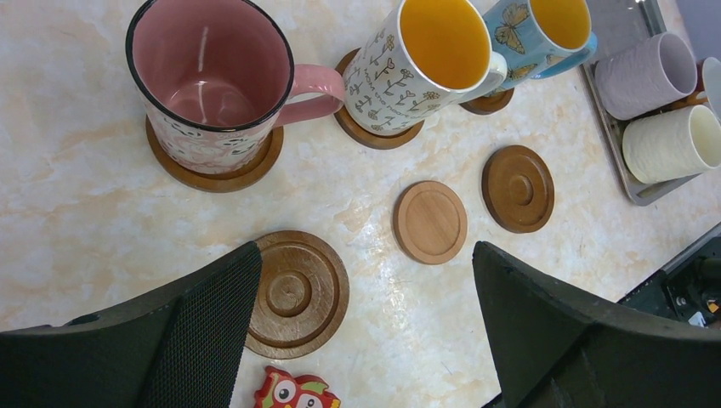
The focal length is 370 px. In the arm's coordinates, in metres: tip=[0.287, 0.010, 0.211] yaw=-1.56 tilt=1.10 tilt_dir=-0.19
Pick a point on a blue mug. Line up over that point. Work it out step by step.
Blue mug: pixel (544, 38)
Where the gripper would land: (286, 264)
Offset right in the image ≈ 0.201 m
Offset up in the image ≈ 0.202 m
Image right, in the arm's axes = (cos(yaw), sin(yaw)) = (cos(-1.56), sin(-1.56)) = (0.011, -1.000)
Image up, in the arm's axes = (-sin(yaw), cos(yaw)) = (1.000, 0.011)
Move = offset right × image right + offset up × image up = 0.201 × (0.011, -1.000) + 0.202 × (1.000, 0.011) = (0.204, -0.199) m
New position = tip + move = (0.287, 0.010) + (0.204, -0.199) = (0.491, -0.189) m
Length of the move = √(0.204² + (-0.199)²) = 0.285 m
Lined up before the move (within 0.02 m)? 0.285 ≥ 0.02, so no
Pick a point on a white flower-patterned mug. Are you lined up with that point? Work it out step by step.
White flower-patterned mug: pixel (401, 63)
Where the gripper would land: (286, 264)
Offset right in the image ≈ 0.057 m
Offset up in the image ≈ 0.141 m
Image right, in the arm's axes = (cos(yaw), sin(yaw)) = (cos(-1.56), sin(-1.56)) = (0.011, -1.000)
Image up, in the arm's axes = (-sin(yaw), cos(yaw)) = (1.000, 0.011)
Move = offset right × image right + offset up × image up = 0.057 × (0.011, -1.000) + 0.141 × (1.000, 0.011) = (0.142, -0.055) m
New position = tip + move = (0.287, 0.010) + (0.142, -0.055) = (0.429, -0.045) m
Length of the move = √(0.142² + (-0.055)²) = 0.152 m
Lined up (within 0.02 m)? 0.152 ≥ 0.02, so no
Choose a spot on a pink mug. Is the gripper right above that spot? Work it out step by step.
Pink mug: pixel (218, 78)
Where the gripper would land: (286, 264)
Offset right in the image ≈ -0.067 m
Offset up in the image ≈ 0.150 m
Image right, in the arm's axes = (cos(yaw), sin(yaw)) = (cos(-1.56), sin(-1.56)) = (0.011, -1.000)
Image up, in the arm's axes = (-sin(yaw), cos(yaw)) = (1.000, 0.011)
Move = offset right × image right + offset up × image up = -0.067 × (0.011, -1.000) + 0.150 × (1.000, 0.011) = (0.149, 0.069) m
New position = tip + move = (0.287, 0.010) + (0.149, 0.069) = (0.436, 0.079) m
Length of the move = √(0.149² + 0.069²) = 0.164 m
Lined up (within 0.02 m)? 0.164 ≥ 0.02, so no
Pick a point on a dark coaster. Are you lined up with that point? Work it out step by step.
Dark coaster: pixel (231, 182)
Where the gripper would land: (286, 264)
Offset right in the image ≈ -0.050 m
Offset up in the image ≈ 0.068 m
Image right, in the arm's axes = (cos(yaw), sin(yaw)) = (cos(-1.56), sin(-1.56)) = (0.011, -1.000)
Image up, in the arm's axes = (-sin(yaw), cos(yaw)) = (1.000, 0.011)
Move = offset right × image right + offset up × image up = -0.050 × (0.011, -1.000) + 0.068 × (1.000, 0.011) = (0.067, 0.051) m
New position = tip + move = (0.287, 0.010) + (0.067, 0.051) = (0.354, 0.061) m
Length of the move = √(0.067² + 0.051²) = 0.084 m
Lined up (within 0.02 m)? 0.084 ≥ 0.02, so no
